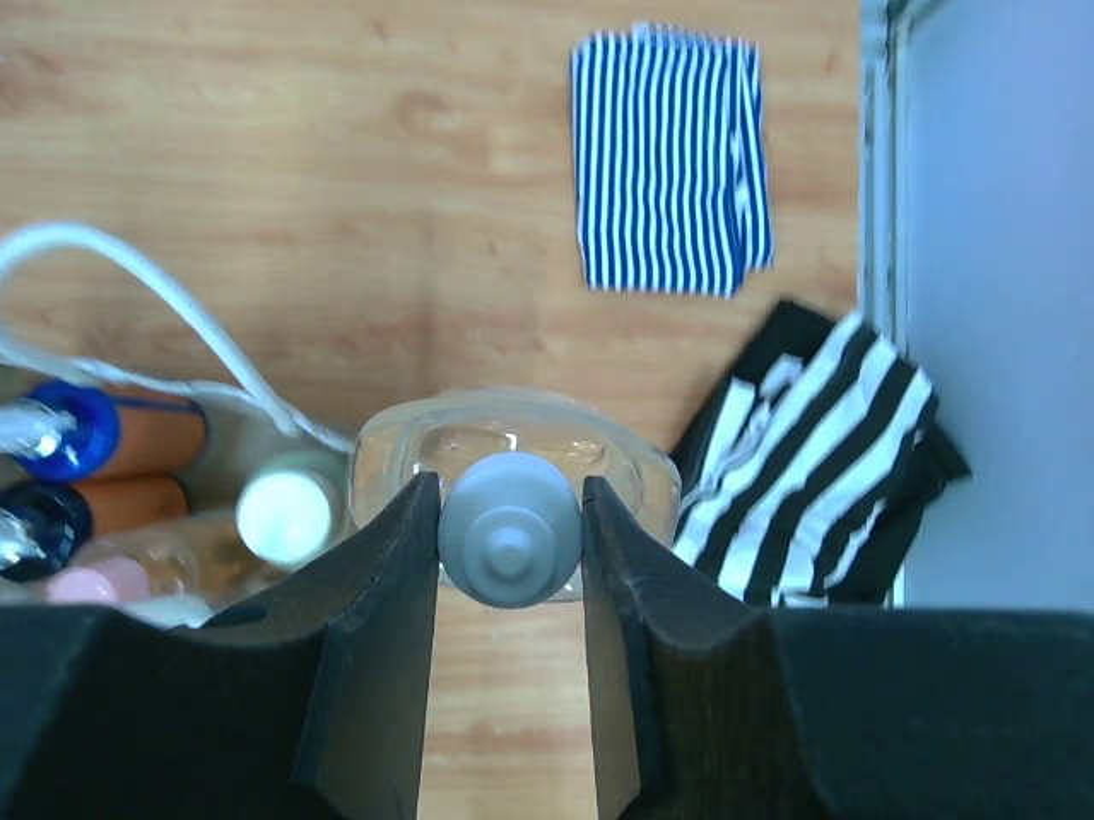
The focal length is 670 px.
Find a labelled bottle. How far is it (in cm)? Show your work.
Pixel: (86, 434)
Endpoints: (105, 388), (105, 477)
Apparent size = 477 − 388 = 89 px
True size ≈ 5.0 cm
Depth = focal length × true size ÷ apparent size = 670 × 5.0 ÷ 89 = 37.6 cm
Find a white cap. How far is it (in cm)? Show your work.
Pixel: (291, 508)
Endpoints: (244, 493), (332, 537)
Apparent size = √((332 − 244)² + (537 − 493)²) = 98 px
True size ≈ 5.2 cm
Depth = focal length × true size ÷ apparent size = 670 × 5.2 ÷ 98 = 35.6 cm
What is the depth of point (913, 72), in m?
0.580
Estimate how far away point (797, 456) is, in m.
0.486
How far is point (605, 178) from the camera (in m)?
0.518
